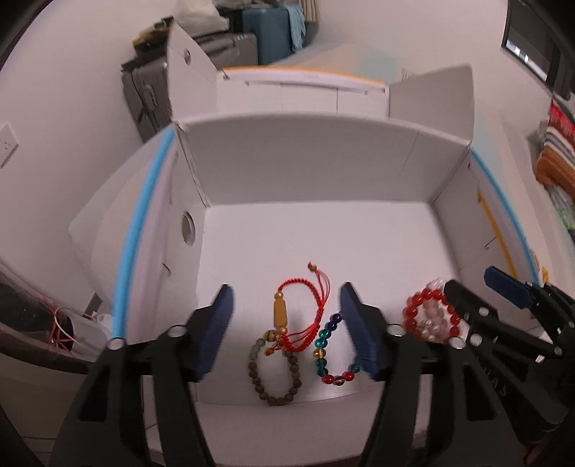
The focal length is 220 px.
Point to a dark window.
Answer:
(532, 54)

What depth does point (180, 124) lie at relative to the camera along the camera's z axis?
0.160 metres

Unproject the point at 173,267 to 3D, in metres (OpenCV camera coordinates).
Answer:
(-0.090, 0.025, 0.160)

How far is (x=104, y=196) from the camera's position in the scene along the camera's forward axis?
304mm

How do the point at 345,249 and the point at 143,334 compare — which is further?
the point at 345,249

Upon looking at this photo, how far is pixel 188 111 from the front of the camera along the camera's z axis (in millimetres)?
186

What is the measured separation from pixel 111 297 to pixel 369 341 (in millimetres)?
316

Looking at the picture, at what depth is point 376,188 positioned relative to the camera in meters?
0.256

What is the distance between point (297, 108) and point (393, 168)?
0.231 metres

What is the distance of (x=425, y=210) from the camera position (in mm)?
276

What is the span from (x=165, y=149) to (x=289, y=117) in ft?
0.348

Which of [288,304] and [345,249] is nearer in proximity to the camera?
[288,304]

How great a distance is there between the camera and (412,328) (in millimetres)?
187

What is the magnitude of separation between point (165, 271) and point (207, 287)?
7.4cm

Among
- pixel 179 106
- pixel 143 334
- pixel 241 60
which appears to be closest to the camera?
pixel 143 334

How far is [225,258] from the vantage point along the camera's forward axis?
0.230 meters

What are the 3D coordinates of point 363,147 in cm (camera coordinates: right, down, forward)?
(7.8, -9.0, 20.1)

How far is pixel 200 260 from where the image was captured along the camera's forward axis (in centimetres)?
22.7
